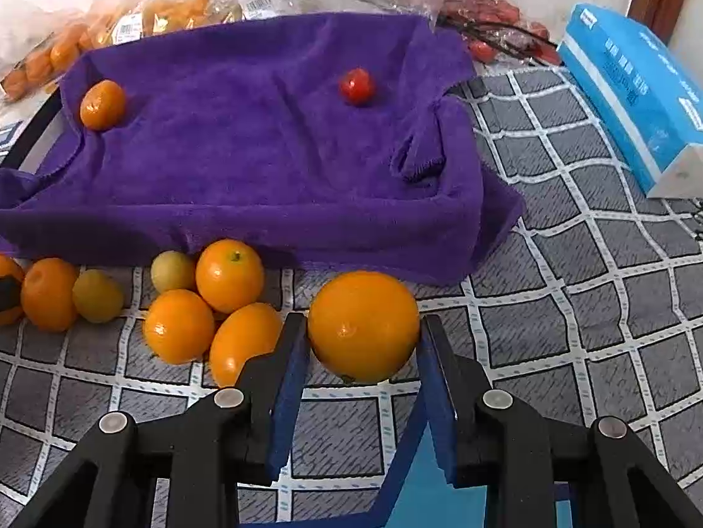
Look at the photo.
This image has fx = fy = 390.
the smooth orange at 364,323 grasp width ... 3.2 cm.
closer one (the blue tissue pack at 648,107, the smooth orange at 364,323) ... The smooth orange.
